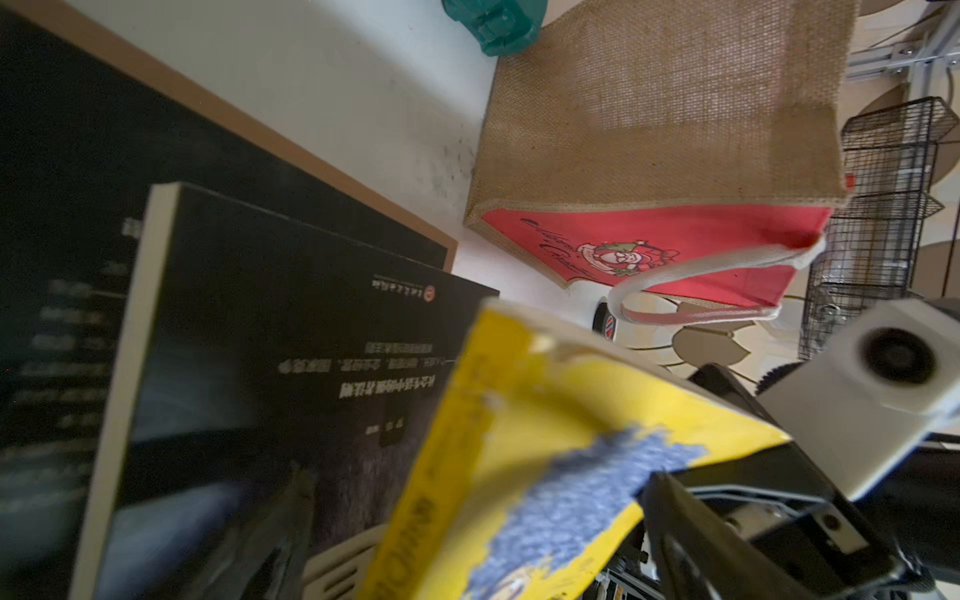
the canvas bag near [658, 153] L/R = right
the canvas bag near [658, 153] depth (from camera) (meters) = 0.24
Tool tip up/down in camera frame to the canvas bag near [658, 153] = up
